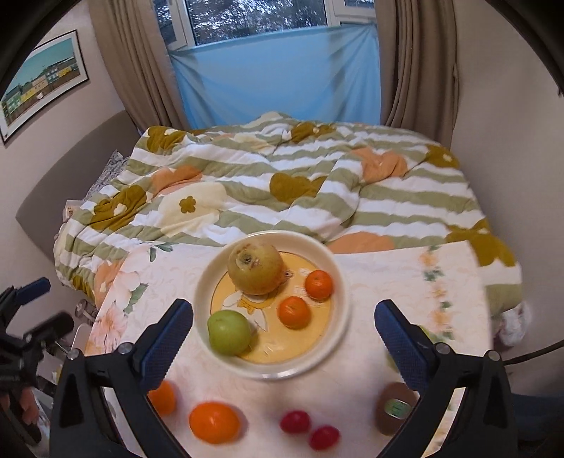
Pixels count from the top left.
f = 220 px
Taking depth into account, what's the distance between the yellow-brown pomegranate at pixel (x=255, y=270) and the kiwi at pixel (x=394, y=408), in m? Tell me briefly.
0.219 meters
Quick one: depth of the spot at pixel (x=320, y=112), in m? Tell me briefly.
Approximately 1.199 meters.
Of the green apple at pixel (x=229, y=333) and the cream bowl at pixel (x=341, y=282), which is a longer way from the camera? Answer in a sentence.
I'd go with the cream bowl.
